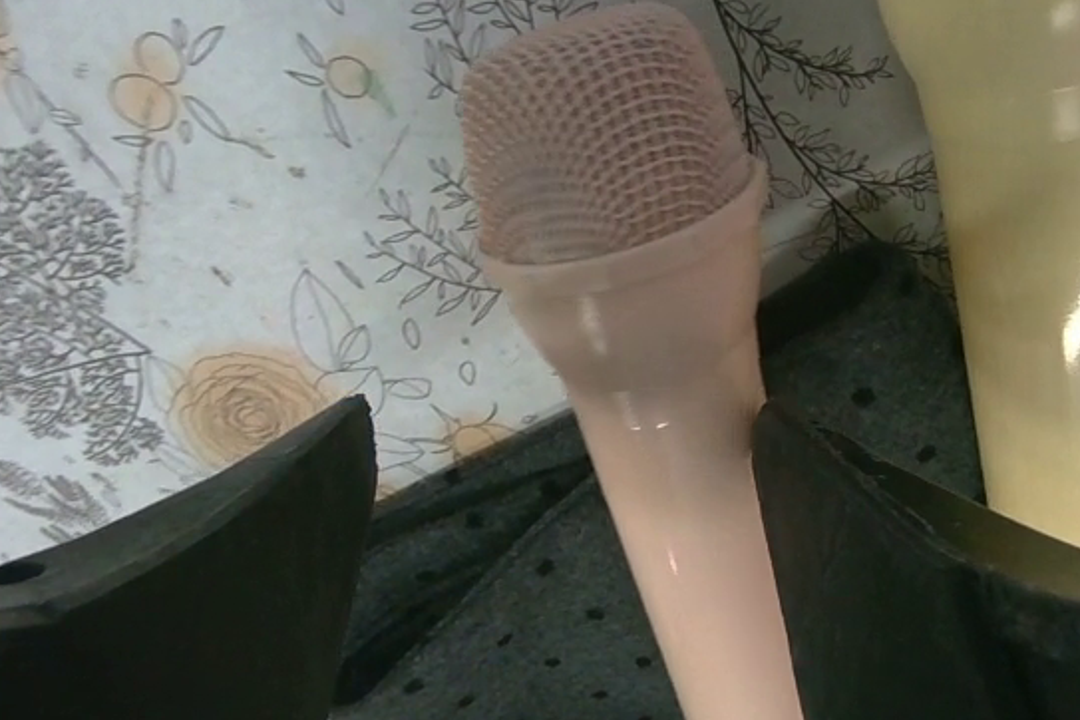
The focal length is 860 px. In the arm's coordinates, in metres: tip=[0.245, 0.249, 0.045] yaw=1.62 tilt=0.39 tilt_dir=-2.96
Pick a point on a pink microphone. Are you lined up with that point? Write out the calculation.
Pink microphone: at (611, 176)
Going straight down, the gripper lands at: (573, 302)
Gap right in the picture ≈ 0.008 m
Gap up in the picture ≈ 0.050 m
Picture right, in the arm's axes = (cos(yaw), sin(yaw)) = (cos(1.62), sin(1.62)) = (-0.049, 0.999)
Picture up, in the arm's axes = (-sin(yaw), cos(yaw)) = (-0.999, -0.049)
Move = gap right * picture right + gap up * picture up = 0.008 * (-0.049, 0.999) + 0.050 * (-0.999, -0.049) = (-0.050, 0.006) m
New position = tip + move = (0.245, 0.249) + (-0.050, 0.006) = (0.195, 0.255) m
Length of the move = sqrt((-0.050)^2 + 0.006^2) = 0.050 m
Lined up (within 0.02 m)? 0.050 >= 0.02, so no
